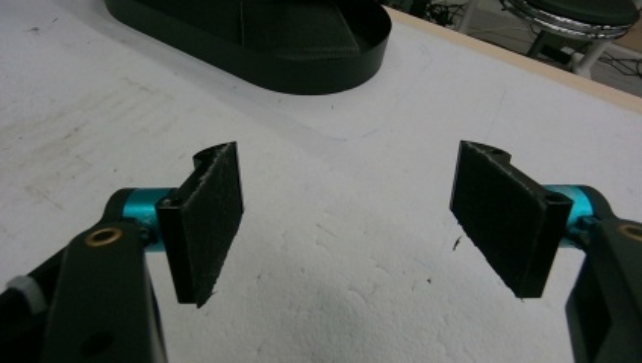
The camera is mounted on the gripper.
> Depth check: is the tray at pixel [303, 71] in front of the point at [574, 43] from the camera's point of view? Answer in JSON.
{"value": true}
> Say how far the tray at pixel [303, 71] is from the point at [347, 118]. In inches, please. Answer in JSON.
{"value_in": 1.9}
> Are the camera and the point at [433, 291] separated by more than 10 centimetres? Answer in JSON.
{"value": true}
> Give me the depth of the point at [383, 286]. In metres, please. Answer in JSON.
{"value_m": 0.164}
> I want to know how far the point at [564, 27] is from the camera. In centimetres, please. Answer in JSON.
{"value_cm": 77.7}
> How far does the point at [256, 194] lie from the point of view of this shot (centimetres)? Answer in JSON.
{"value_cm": 19.3}
